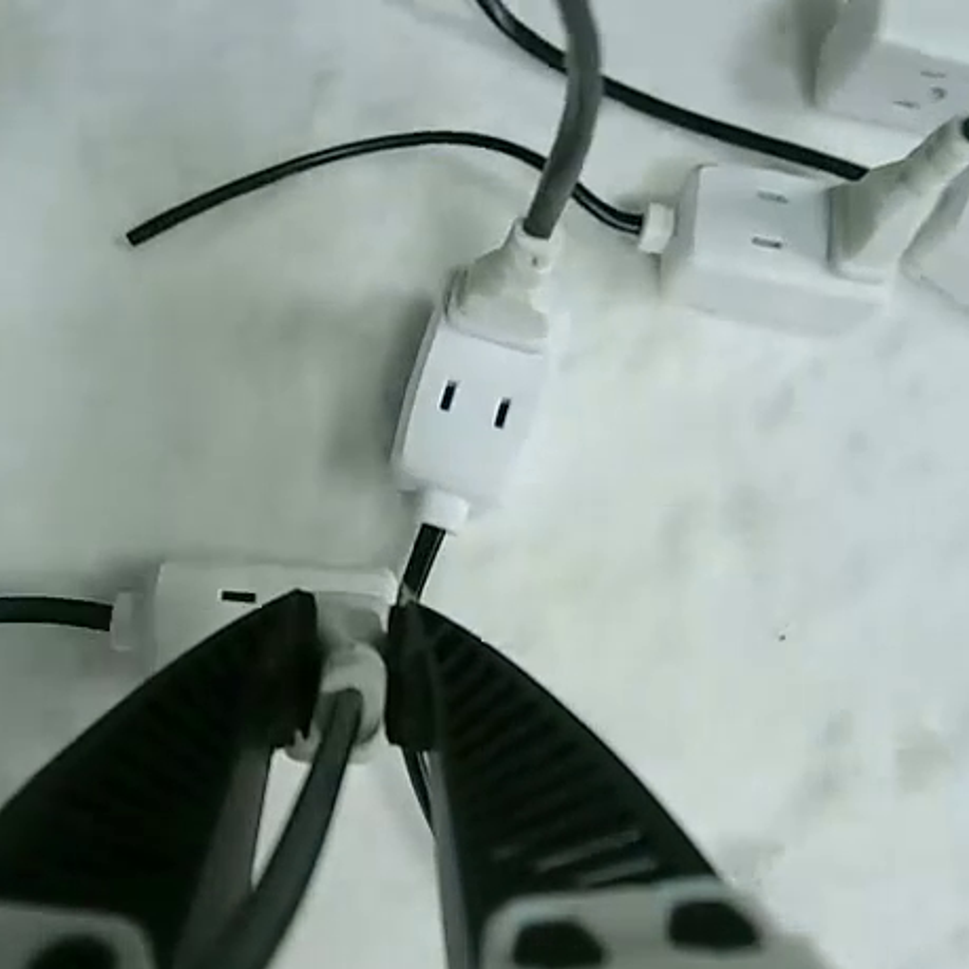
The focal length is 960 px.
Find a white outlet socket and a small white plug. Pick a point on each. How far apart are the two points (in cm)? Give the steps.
White outlet socket: pixel (913, 64), depth: about 22.2 cm
Small white plug: pixel (480, 374), depth: about 20.4 cm
Gap in the image plane: about 12.6 cm
Depth gap = 22.2 - 20.4 = 1.8 cm
Straight-line distance = sqrt(gap in the image plane^2 + depth gap^2) = sqrt(12.6^2 + 1.8^2) = 12.7 cm
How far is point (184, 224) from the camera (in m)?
0.232
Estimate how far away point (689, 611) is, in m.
0.209
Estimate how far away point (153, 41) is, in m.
0.250
